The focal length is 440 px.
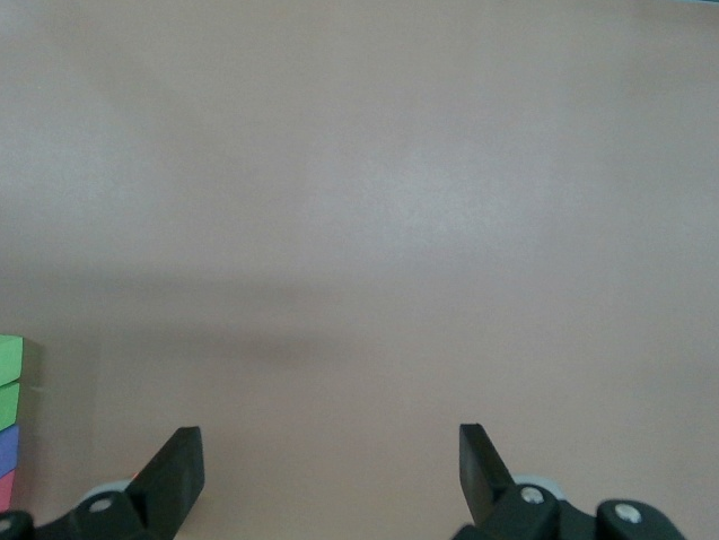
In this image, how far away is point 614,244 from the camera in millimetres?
610

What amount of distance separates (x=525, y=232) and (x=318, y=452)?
43.6 cm

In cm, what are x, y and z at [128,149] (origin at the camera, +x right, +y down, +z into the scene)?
(-31.9, -16.6, 60.0)

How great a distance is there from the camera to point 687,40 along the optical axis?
578 millimetres

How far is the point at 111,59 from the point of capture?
0.588 metres

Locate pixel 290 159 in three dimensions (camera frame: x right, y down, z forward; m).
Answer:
(-0.095, -0.151, 0.601)

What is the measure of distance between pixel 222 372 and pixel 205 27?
475 millimetres

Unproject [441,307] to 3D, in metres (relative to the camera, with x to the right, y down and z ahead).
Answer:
(0.117, 0.054, 0.621)

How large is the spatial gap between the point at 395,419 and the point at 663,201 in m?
0.488

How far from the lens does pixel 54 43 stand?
1.924 feet

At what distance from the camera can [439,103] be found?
59.2 centimetres

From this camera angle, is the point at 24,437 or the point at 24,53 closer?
the point at 24,53

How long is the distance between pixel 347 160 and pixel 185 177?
0.224m

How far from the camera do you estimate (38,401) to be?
0.634m

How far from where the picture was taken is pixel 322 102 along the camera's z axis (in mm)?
593

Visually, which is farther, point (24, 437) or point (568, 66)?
point (24, 437)

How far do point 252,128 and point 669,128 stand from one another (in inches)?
22.53

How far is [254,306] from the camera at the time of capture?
621 mm

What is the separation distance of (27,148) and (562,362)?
2.658 feet

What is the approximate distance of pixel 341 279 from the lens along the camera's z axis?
617 mm
